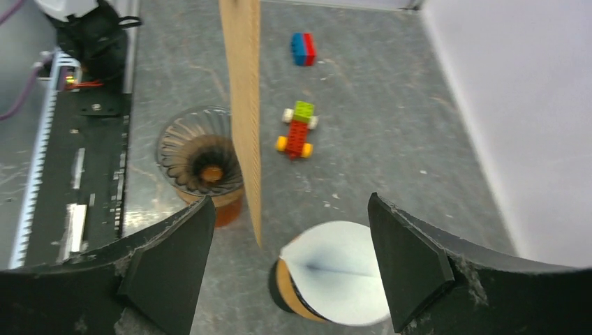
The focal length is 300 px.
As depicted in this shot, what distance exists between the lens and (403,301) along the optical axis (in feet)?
0.335

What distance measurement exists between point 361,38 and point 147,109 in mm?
517

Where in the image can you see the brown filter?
(244, 91)

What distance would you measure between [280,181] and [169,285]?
448mm

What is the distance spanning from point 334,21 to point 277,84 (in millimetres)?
258

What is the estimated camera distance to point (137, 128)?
1.721ft

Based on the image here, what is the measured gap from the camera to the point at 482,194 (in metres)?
0.624

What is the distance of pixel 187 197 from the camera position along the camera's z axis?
12.88 inches

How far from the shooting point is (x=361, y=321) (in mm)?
253

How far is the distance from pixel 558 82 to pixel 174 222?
68.8cm

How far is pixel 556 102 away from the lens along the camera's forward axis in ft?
1.758

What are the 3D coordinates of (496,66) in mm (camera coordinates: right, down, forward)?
(434, -219, 644)

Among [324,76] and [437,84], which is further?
[437,84]

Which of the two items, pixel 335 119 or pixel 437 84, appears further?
pixel 437 84

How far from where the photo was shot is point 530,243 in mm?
581

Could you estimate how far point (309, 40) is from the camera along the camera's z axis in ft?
2.148

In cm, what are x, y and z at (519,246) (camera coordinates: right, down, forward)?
(44.5, 15.4, 59.0)

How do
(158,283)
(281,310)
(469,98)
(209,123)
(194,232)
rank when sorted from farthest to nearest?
(469,98) → (281,310) → (209,123) → (194,232) → (158,283)
